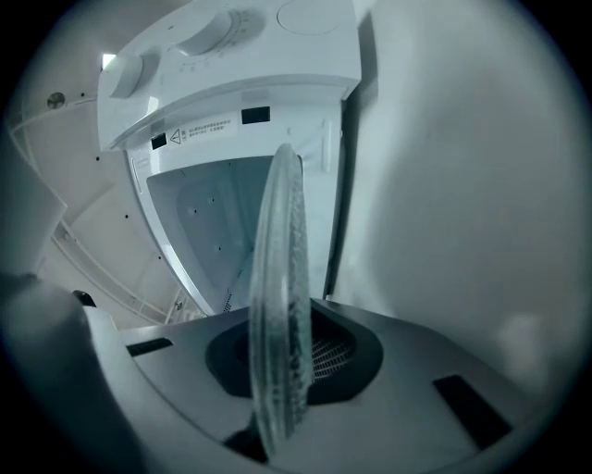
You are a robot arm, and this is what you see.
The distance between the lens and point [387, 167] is 8 cm.
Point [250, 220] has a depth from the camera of 42 cm.
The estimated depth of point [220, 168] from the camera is 27 cm.
